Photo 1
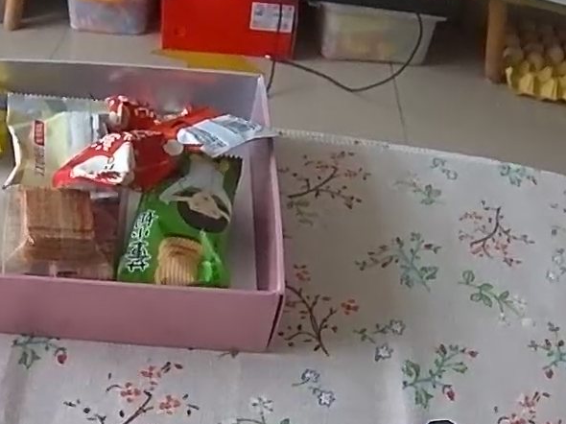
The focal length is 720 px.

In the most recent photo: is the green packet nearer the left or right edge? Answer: left
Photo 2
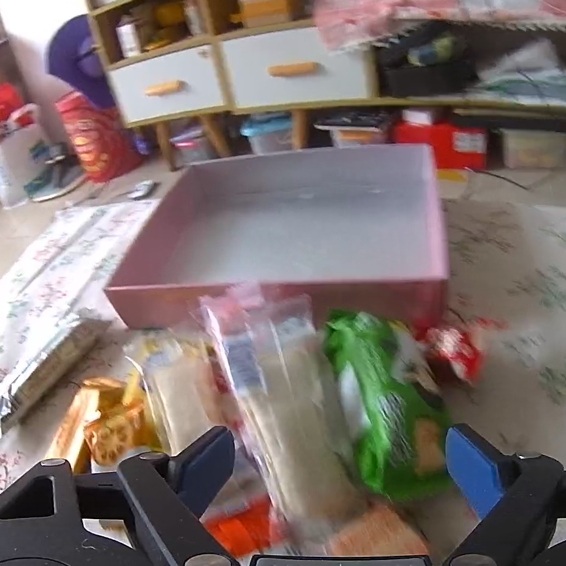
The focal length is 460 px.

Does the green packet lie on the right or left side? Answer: right
